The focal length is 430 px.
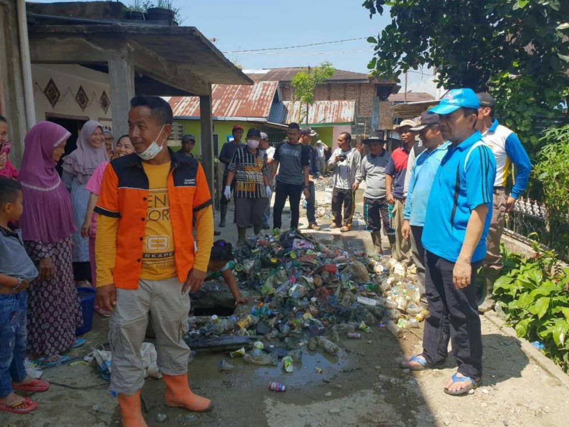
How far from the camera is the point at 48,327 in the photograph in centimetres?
345

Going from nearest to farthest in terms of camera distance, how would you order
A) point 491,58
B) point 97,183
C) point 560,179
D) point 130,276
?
point 130,276 < point 97,183 < point 560,179 < point 491,58

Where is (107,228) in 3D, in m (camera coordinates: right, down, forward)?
(-1.02, 0.09, 2.47)

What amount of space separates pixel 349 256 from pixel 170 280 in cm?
424

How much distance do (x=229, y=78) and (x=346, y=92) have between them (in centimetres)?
2618

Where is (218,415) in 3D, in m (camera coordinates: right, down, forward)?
(-0.45, 1.37, 2.93)

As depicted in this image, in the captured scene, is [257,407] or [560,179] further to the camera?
[560,179]

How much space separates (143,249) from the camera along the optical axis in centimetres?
251

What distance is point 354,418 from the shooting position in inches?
115

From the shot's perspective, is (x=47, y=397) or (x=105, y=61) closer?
(x=47, y=397)

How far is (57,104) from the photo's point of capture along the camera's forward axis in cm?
688

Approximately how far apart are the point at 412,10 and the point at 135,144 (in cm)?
601

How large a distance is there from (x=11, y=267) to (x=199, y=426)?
62.7 inches

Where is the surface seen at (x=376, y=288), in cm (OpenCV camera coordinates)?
(115, 94, 540)

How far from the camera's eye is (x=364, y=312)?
15.2 ft

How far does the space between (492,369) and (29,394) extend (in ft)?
11.7

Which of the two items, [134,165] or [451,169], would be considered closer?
[134,165]

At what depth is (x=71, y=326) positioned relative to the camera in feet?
12.0

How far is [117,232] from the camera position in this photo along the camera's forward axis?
2.52 metres

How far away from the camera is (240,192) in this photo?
274 inches

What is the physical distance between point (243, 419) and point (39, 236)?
2071mm

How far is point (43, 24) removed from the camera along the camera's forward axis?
4.76m

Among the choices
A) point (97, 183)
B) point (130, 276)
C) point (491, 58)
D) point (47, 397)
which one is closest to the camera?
point (130, 276)
